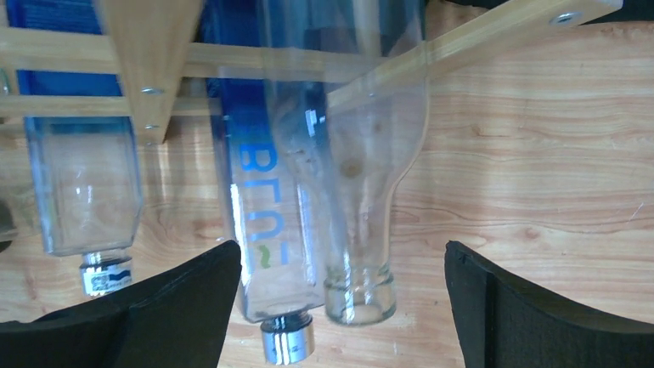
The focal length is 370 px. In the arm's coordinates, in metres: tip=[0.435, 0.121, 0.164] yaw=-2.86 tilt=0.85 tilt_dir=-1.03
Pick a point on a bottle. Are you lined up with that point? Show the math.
Bottle: at (346, 110)
Going straight down, the gripper lands at: (342, 249)
Gap right in the picture ≈ 0.004 m
Gap up in the picture ≈ 0.054 m
Picture right, in the arm's axes = (cos(yaw), sin(yaw)) = (cos(-2.86), sin(-2.86)) = (-0.961, -0.278)
Picture up, in the arm's axes = (-sin(yaw), cos(yaw)) = (0.278, -0.961)
Move = gap right × picture right + gap up × picture up = 0.004 × (-0.961, -0.278) + 0.054 × (0.278, -0.961) = (0.011, -0.053) m
New position = tip + move = (0.435, 0.121) + (0.011, -0.053) = (0.446, 0.068) m
Length of the move = √(0.011² + (-0.053)²) = 0.054 m
Lined up (within 0.02 m)? 0.054 ≥ 0.02, so no
